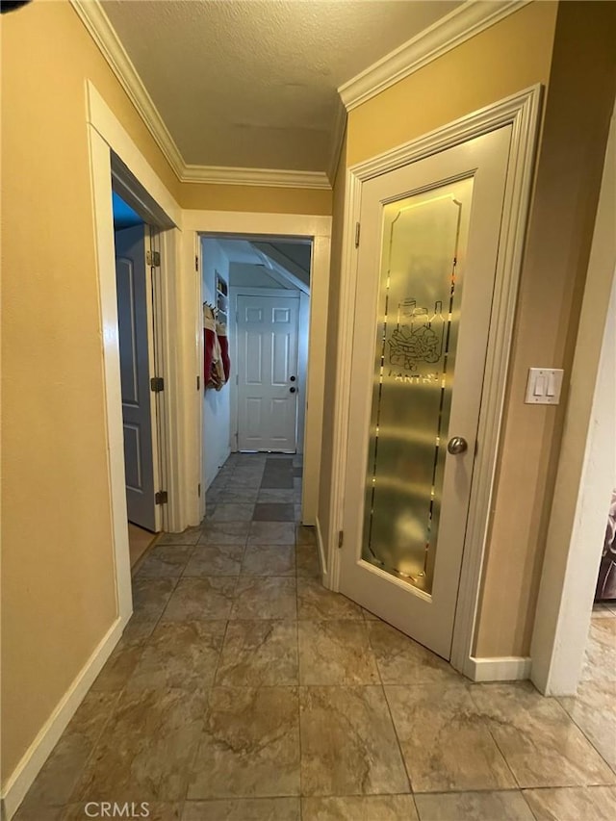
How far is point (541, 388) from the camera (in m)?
1.149
